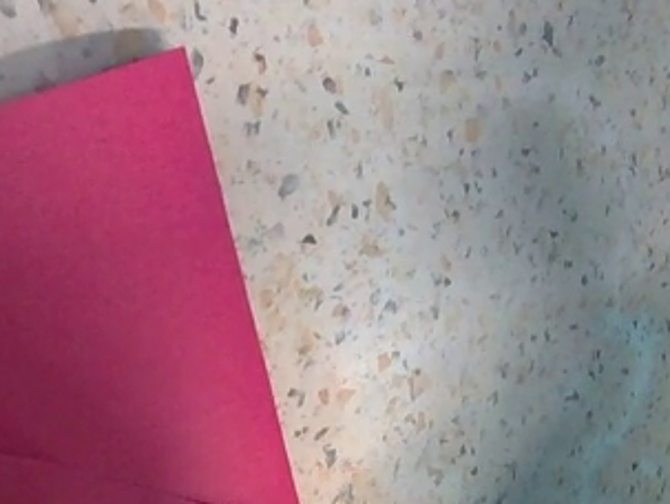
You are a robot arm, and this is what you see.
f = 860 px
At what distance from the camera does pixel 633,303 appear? 7.6 inches from the camera.
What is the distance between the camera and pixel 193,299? That's 3.9 inches.
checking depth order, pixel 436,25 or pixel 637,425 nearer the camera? Pixel 436,25, by the look of it.
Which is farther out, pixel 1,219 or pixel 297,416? Pixel 297,416 is more distant.
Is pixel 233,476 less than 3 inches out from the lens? no
